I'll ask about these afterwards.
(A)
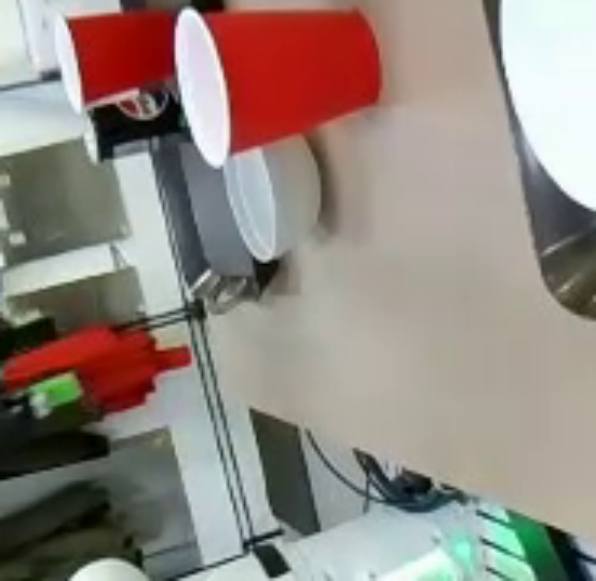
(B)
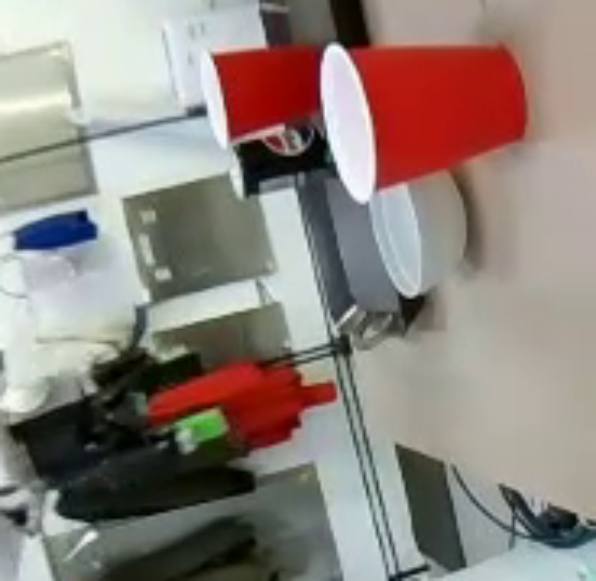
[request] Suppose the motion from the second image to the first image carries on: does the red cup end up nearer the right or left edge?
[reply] Left
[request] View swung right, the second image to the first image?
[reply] Yes
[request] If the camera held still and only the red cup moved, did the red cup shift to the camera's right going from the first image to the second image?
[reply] Yes
